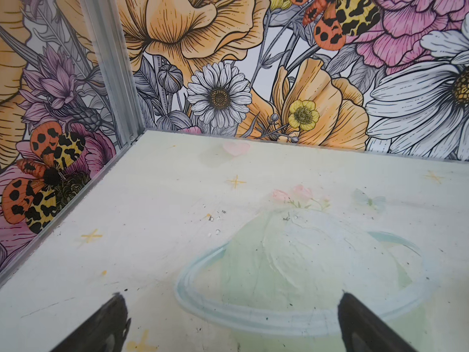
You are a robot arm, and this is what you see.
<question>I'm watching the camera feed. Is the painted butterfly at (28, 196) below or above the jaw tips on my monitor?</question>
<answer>above</answer>
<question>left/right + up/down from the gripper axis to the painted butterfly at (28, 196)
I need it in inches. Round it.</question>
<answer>11 inches left; 2 inches down</answer>
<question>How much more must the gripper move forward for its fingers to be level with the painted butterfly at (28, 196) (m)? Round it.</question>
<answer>0.20 meters</answer>
